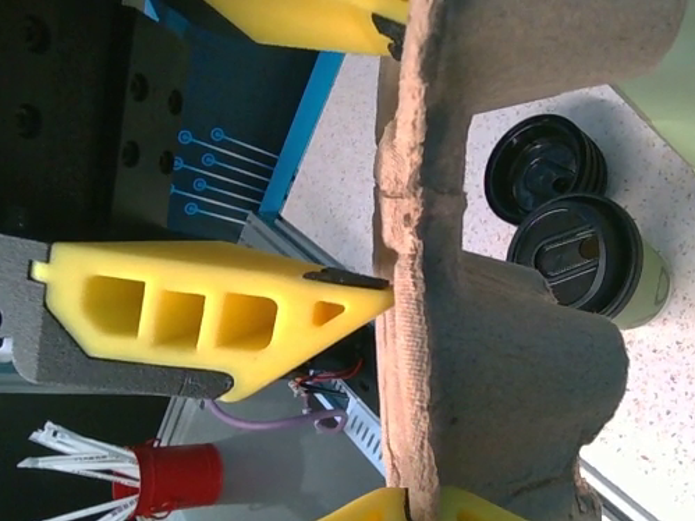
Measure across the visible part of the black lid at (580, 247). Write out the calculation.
Actual span ≈ 7.7 cm
Edge pixels: (538, 211), (632, 291)
Apparent span = √((632 − 538)² + (291 − 211)²) = 123 px
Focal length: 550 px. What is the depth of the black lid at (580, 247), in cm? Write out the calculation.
Depth = focal length × actual span ÷ apparent span = 550 × 7.7 ÷ 123 = 34.4 cm
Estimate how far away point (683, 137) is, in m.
0.290
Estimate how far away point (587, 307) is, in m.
0.319
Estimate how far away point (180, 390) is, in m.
0.103
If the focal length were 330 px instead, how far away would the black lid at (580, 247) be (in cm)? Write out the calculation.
Depth = focal length × actual span ÷ apparent span = 330 × 7.7 ÷ 123 = 20.7 cm
